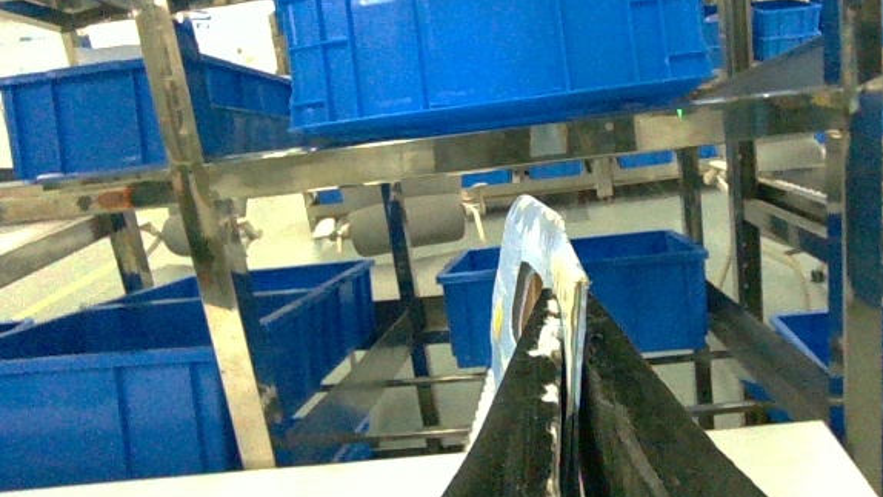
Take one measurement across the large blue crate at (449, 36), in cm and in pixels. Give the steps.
Physical size ≈ 38.6 cm
Edges: (290, 59), (699, 2)
Size in the image = sqrt((699 - 290)^2 + (59 - 2)^2) = 413 px
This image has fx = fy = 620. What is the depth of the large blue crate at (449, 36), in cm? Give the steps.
Depth = focal length * physical size / size in the image = 620 * 38.6 / 413 = 57.9 cm
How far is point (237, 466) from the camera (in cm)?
74.2
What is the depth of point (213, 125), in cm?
60.2
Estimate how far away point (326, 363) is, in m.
1.074
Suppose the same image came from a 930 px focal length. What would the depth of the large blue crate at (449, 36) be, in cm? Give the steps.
Depth = focal length * physical size / size in the image = 930 * 38.6 / 413 = 86.9 cm
